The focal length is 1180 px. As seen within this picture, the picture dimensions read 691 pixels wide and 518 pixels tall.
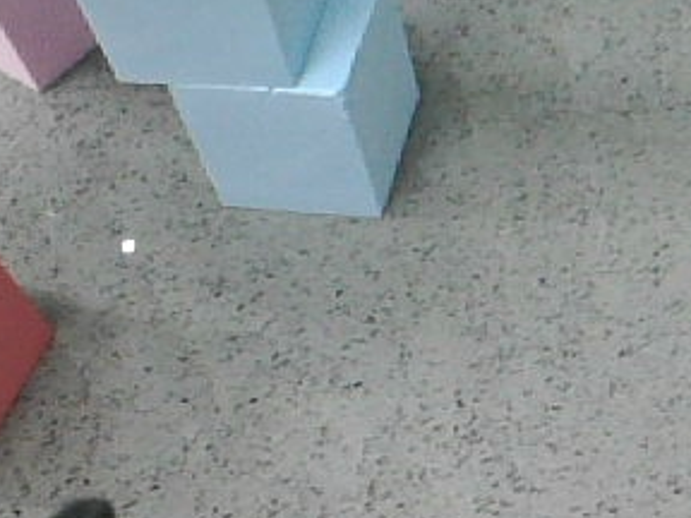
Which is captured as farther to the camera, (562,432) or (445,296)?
(445,296)

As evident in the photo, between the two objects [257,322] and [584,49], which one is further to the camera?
[584,49]

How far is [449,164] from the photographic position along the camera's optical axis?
1.370ft

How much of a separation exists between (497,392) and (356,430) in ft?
0.146

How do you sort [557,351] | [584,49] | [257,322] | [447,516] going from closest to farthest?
[447,516] < [557,351] < [257,322] < [584,49]

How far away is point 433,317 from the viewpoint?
1.243 ft

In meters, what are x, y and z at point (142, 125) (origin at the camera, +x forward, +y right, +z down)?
(0.464, -0.077, -0.051)

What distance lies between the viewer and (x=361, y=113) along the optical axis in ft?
1.244

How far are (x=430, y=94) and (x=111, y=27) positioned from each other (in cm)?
12.7

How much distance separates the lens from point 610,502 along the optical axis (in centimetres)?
32.7

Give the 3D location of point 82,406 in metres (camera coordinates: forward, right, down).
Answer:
(0.388, -0.083, 0.047)

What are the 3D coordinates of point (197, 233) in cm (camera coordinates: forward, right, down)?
(42.3, -5.2, -0.9)

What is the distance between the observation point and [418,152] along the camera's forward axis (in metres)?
0.424

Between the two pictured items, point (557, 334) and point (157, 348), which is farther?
point (157, 348)

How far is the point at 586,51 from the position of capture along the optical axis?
437 millimetres

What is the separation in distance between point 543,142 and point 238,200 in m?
0.110

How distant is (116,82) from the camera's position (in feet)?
1.580

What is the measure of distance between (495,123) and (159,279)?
131 mm

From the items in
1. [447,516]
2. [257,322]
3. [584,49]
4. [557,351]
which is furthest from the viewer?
[584,49]

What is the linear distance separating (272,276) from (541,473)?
0.388 feet

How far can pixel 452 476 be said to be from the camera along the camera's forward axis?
1.126 ft

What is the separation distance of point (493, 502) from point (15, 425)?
15.7cm

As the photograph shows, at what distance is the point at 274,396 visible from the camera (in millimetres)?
374
